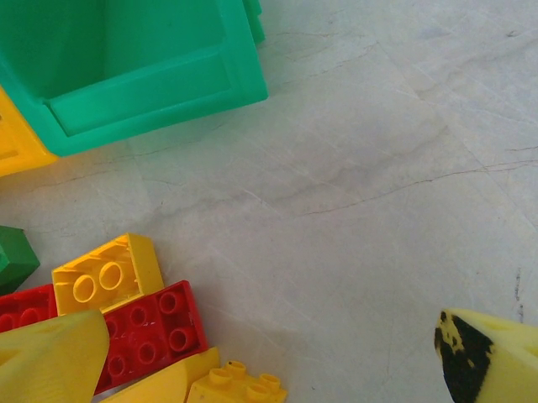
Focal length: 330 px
Determine the displacement, expressed in the gripper frame, that brings the fingertips to the small red plastic lego brick at (155,331). (in centimetres)
You'd move 5.0 centimeters left, 4.4 centimeters down and 3.8 centimeters forward.
What's the hand-relative offset to the green bin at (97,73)? (in centimetres)
Head 11.0 centimeters left, 5.4 centimeters up and 15.7 centimeters forward.
Distance from the jaw tips to the green brick at (19,262) along the approach axis? (in centimetres)
Estimated 8.6 centimeters.
